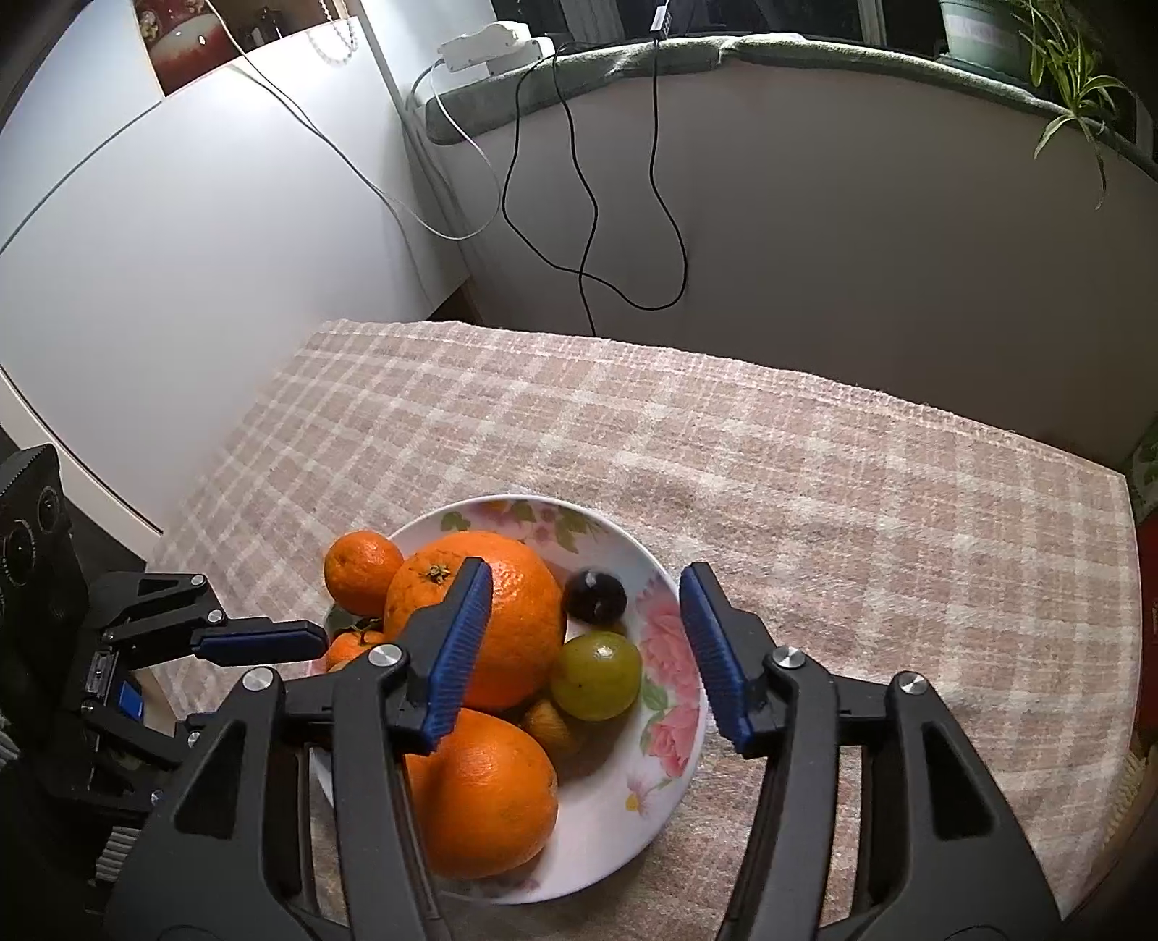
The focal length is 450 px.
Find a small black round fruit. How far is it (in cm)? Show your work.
Location: (593, 596)
Endpoints: (565, 587), (625, 607)
Apparent size = sqrt((625 - 565)**2 + (607 - 587)**2) = 63 px
True size ~ 2.4 cm
Distance = focal length * true size / apparent size = 450 * 2.4 / 63 = 17.1 cm
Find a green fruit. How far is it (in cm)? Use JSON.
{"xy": [597, 671], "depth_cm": 13.8}
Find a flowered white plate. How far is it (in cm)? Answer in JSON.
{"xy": [629, 779], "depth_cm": 12.6}
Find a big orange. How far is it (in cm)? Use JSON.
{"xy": [520, 645], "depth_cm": 14.1}
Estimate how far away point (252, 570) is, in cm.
26.1
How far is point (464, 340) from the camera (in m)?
0.358
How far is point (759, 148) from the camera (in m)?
0.354
